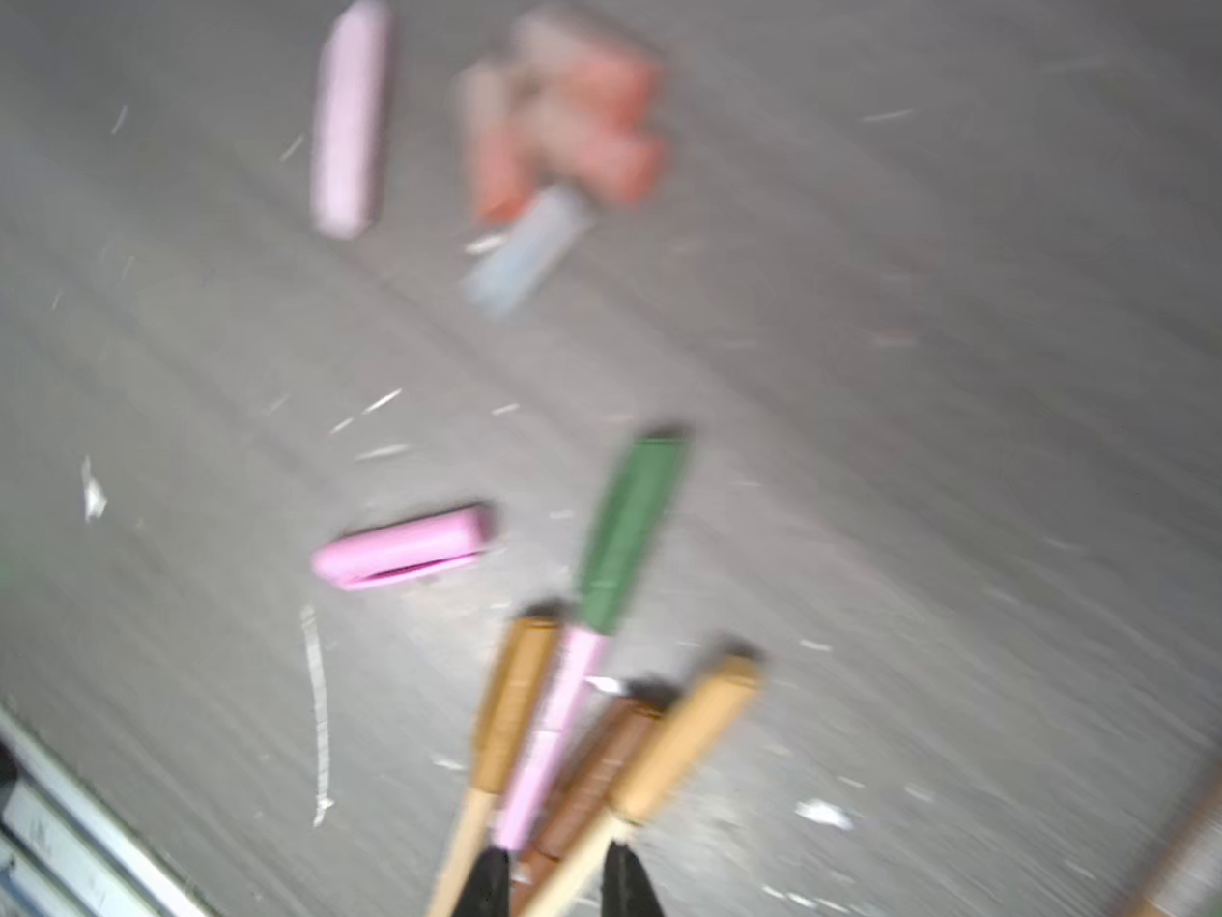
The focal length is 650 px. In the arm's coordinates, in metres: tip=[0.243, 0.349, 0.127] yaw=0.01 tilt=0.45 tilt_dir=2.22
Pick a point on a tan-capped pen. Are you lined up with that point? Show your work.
Tan-capped pen: pixel (527, 654)
Going straight down, the gripper lands at: (658, 638)
Error right in the picture ≈ -0.039 m
Error up in the picture ≈ -0.005 m
Picture right, in the arm's axes = (cos(yaw), sin(yaw)) = (cos(0.01), sin(0.01)) = (1.000, 0.010)
Picture up, in the arm's axes = (-sin(yaw), cos(yaw)) = (-0.010, 1.000)
Move = error right · picture right + error up · picture up = -0.039 · (1.000, 0.010) + (-0.005) · (-0.010, 1.000) = (-0.039, -0.005) m
New position = tip + move = (0.243, 0.349) + (-0.039, -0.005) = (0.204, 0.344) m
Distance to move = √((-0.039)² + (-0.005)²) = 0.039 m
Lined up (within 0.02 m)? 0.039 ≥ 0.02, so no
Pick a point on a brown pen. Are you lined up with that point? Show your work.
Brown pen: pixel (631, 718)
Going straight down, the gripper lands at: (658, 638)
Error right in the picture ≈ -0.006 m
Error up in the picture ≈ -0.021 m
Picture right, in the arm's axes = (cos(yaw), sin(yaw)) = (cos(0.01), sin(0.01)) = (1.000, 0.010)
Picture up, in the arm's axes = (-sin(yaw), cos(yaw)) = (-0.010, 1.000)
Move = error right · picture right + error up · picture up = -0.006 · (1.000, 0.010) + (-0.021) · (-0.010, 1.000) = (-0.006, -0.021) m
New position = tip + move = (0.243, 0.349) + (-0.006, -0.021) = (0.237, 0.328) m
Distance to move = √((-0.006)² + (-0.021)²) = 0.022 m
Lined up (within 0.02 m)? 0.022 ≥ 0.02, so no
